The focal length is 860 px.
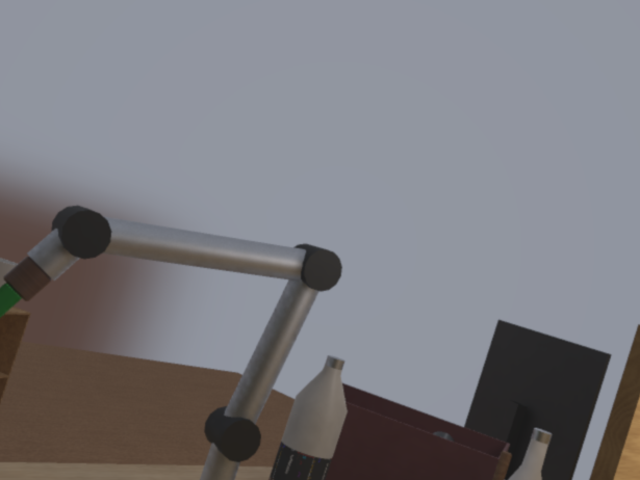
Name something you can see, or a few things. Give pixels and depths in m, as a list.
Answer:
- monitor (539,398): 2.007 m

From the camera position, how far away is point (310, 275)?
4.256ft

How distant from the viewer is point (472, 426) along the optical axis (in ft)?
7.548

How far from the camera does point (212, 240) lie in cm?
123.6

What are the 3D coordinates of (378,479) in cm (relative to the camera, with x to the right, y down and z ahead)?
(10.7, 43.9, 157.3)

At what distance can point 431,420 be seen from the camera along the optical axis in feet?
5.941

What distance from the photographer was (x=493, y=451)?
1768mm

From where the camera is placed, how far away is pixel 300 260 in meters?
1.299

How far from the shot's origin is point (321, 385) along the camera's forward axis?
1393 millimetres

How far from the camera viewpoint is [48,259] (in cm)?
112.8
